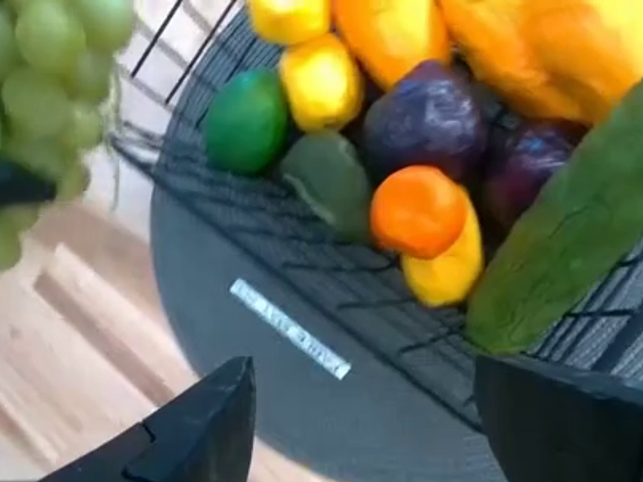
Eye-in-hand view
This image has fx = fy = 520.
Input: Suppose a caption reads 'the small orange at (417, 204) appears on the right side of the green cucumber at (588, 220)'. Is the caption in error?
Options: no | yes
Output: yes
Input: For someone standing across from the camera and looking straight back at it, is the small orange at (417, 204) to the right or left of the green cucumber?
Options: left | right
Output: right
